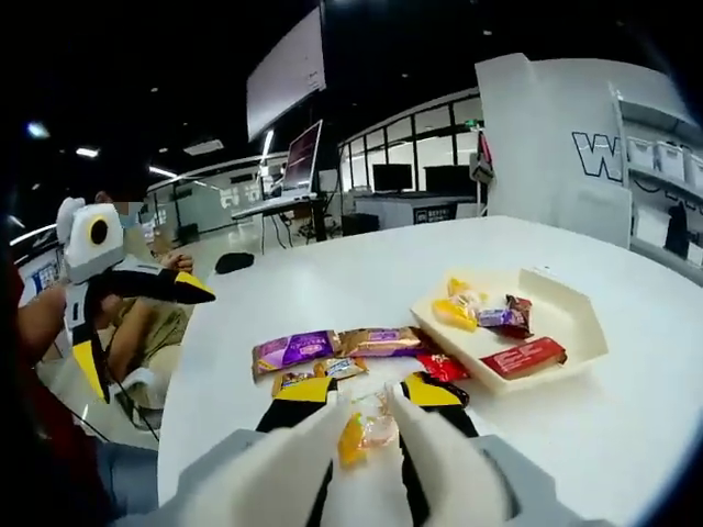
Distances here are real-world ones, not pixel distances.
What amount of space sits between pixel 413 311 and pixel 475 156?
2.662m

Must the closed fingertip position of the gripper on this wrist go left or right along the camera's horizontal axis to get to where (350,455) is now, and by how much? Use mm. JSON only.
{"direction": "left", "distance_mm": 20}

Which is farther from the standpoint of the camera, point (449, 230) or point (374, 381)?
point (449, 230)

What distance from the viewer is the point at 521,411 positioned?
0.395 feet

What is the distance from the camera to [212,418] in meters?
0.130

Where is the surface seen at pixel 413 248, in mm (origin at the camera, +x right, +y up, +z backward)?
(108, 62, -511)

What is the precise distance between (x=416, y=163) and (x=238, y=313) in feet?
14.471

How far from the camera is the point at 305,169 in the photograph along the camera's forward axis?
67.1 cm

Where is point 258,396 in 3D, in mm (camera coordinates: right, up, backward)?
(-88, -100, -159)

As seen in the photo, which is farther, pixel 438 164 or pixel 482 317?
pixel 438 164

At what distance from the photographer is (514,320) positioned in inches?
7.61

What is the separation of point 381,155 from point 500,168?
3.134m

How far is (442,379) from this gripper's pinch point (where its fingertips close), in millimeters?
56

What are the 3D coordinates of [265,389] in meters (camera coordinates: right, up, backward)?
(-0.085, -0.096, -0.168)

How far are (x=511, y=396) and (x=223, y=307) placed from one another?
0.375m

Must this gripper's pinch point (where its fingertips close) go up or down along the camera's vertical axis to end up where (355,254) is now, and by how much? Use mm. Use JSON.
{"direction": "up", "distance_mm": 104}

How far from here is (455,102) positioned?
9.115 ft

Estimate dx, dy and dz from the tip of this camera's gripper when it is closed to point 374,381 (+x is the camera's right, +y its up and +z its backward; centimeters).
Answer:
(-0.4, -3.0, -4.7)

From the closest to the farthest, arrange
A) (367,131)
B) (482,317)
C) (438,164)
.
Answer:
(482,317), (438,164), (367,131)

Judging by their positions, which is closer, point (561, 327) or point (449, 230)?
point (561, 327)

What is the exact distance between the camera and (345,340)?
211 mm

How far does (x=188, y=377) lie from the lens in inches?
6.66

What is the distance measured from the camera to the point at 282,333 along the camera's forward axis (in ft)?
0.807

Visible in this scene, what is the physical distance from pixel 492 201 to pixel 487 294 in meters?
2.580

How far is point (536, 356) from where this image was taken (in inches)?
5.64

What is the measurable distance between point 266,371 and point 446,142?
4151mm

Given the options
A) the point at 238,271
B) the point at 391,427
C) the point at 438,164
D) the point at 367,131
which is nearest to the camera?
the point at 391,427
